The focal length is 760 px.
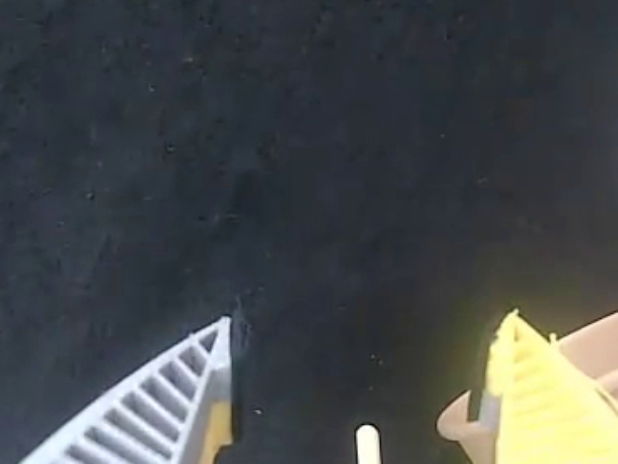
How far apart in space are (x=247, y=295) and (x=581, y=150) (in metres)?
0.110

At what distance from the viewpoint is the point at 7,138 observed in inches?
8.28

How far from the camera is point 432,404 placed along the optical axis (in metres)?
0.200

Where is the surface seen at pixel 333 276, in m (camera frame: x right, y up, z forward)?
(0.007, -0.012, 0.207)

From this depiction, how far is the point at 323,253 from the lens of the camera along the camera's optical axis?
0.209 meters

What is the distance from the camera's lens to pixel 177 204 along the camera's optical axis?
0.687ft

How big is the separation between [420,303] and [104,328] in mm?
84

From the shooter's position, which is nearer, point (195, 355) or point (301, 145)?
point (195, 355)

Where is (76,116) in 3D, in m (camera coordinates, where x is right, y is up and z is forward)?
(-0.065, 0.032, 0.214)

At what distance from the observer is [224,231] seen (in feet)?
0.683

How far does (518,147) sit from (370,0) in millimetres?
64

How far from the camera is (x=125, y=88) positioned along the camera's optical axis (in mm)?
218

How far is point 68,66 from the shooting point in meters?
0.218

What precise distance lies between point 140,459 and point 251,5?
165 mm

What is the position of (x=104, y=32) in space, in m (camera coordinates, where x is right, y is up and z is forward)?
(-0.059, 0.058, 0.223)

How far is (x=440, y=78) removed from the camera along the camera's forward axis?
0.757 ft

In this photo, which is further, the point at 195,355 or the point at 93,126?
the point at 93,126

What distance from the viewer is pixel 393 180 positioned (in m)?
0.218

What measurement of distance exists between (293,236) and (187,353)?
92mm

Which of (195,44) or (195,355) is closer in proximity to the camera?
(195,355)

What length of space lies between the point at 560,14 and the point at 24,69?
0.163 m
